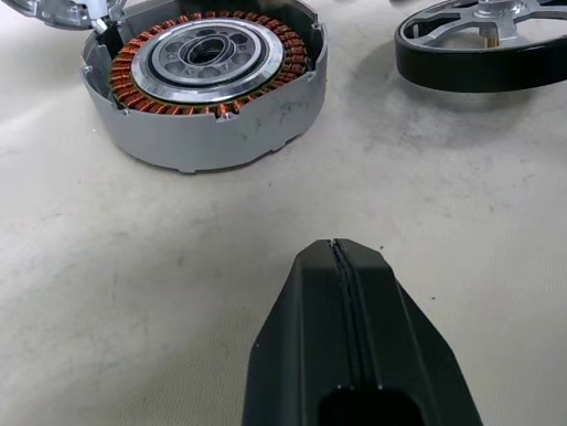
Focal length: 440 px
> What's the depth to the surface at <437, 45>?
Approx. 175 mm
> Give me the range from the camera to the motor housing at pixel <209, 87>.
Approx. 158 mm
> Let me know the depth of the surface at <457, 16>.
Approx. 177 mm
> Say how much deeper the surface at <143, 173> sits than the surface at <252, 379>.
Approx. 94 mm
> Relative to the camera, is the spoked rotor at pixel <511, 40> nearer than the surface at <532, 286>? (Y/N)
N
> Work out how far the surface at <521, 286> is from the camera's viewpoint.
Approx. 121 mm
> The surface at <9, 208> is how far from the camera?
Approx. 157 mm
